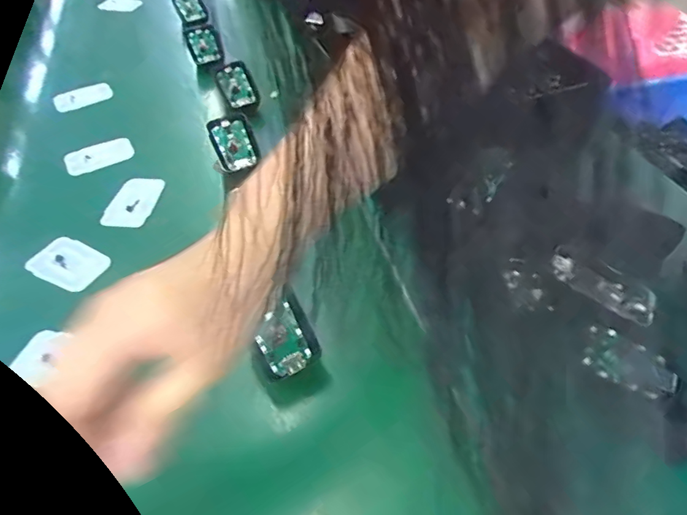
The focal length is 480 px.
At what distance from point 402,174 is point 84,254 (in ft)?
0.943

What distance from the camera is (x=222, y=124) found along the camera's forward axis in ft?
1.608

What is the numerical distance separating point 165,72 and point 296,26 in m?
0.402

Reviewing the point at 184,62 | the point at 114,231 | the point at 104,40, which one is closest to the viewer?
the point at 114,231

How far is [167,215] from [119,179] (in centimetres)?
12.2

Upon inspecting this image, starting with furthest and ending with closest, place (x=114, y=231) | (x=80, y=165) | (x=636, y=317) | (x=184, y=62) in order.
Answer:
(x=184, y=62) → (x=80, y=165) → (x=114, y=231) → (x=636, y=317)

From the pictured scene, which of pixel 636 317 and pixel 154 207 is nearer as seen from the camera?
pixel 636 317

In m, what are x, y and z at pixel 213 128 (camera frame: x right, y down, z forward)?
(-0.132, -0.131, 0.488)

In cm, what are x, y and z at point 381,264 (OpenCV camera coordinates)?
(3.3, 0.6, 41.5)

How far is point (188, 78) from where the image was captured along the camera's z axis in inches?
39.61

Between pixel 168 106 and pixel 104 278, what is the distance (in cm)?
73.3

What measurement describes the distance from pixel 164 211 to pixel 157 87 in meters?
0.626

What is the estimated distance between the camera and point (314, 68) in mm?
715

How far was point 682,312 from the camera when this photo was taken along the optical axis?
33.6cm

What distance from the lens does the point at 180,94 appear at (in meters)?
1.023

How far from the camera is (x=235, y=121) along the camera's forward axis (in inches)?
19.30

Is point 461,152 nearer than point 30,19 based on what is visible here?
Yes

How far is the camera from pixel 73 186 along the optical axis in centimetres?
51.2

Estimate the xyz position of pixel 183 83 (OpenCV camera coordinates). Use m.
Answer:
(-0.336, -0.367, 1.008)

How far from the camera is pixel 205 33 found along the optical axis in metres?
0.645

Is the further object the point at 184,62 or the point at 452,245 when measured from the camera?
the point at 184,62

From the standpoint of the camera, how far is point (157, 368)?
0.666 ft

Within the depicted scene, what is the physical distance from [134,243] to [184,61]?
0.640m
